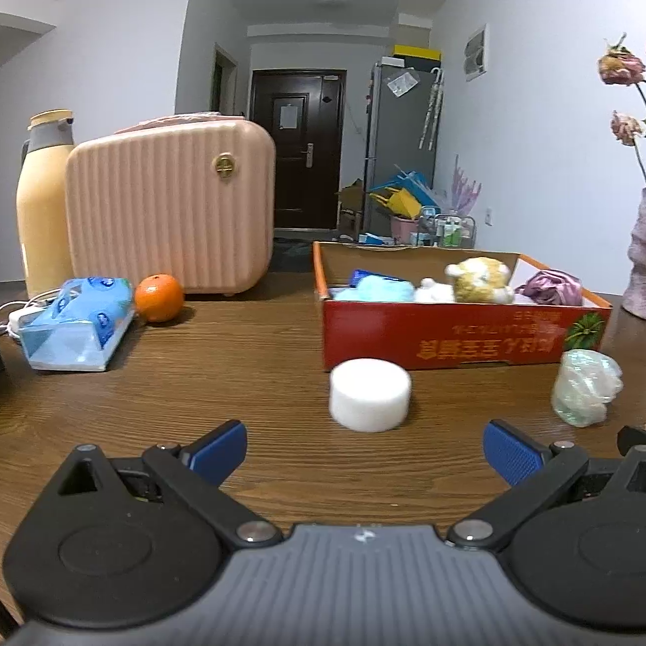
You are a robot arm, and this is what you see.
How wide do my fingers need to spread to hold the white foam puck in centimeters? Roughly is fine. Tell me briefly. Something like 6cm.
Please compute the straight-line distance between the red box at (463, 343) and the table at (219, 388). Measure in centimeters. Roughly is fine. Tell me briefly. I get 23cm.
